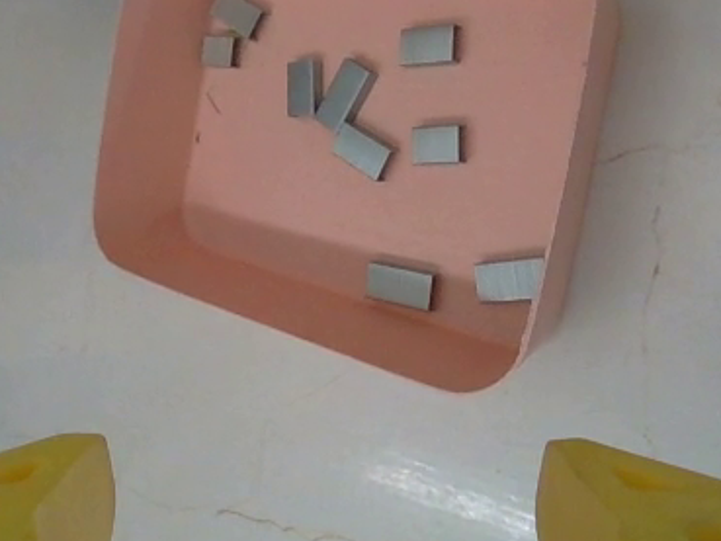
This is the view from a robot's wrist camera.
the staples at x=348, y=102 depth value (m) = 0.268
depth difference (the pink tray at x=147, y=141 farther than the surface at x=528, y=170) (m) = 0.061
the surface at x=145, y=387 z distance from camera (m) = 0.343
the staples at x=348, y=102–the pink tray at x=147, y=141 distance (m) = 0.088
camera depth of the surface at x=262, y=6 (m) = 0.293
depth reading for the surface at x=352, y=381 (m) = 0.282
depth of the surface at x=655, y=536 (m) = 0.071
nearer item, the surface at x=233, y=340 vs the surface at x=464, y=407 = surface at x=464, y=407
